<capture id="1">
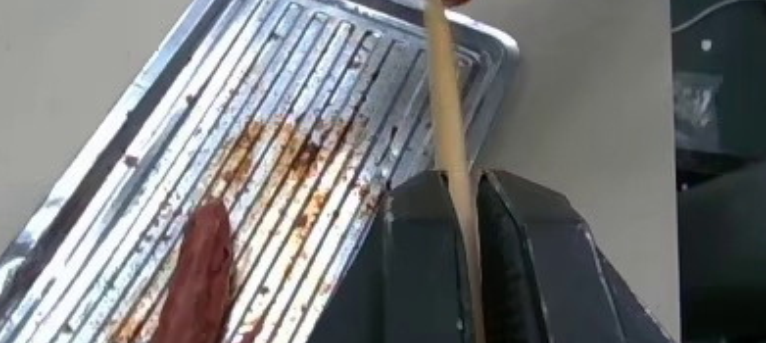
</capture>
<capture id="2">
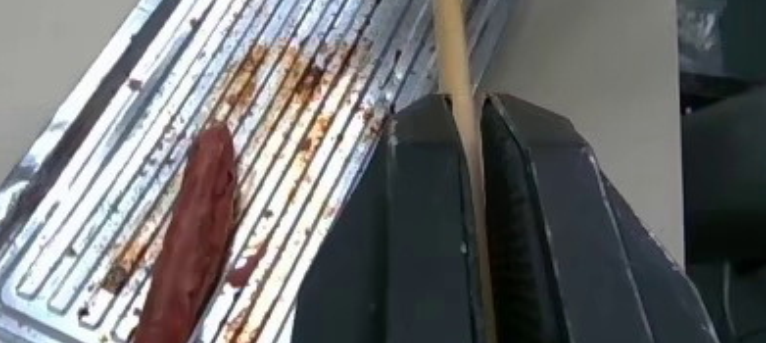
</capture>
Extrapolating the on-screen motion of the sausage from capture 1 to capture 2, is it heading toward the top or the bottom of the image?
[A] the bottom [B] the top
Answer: [B] the top
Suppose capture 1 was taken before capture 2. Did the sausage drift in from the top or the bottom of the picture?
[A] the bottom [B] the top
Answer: [A] the bottom
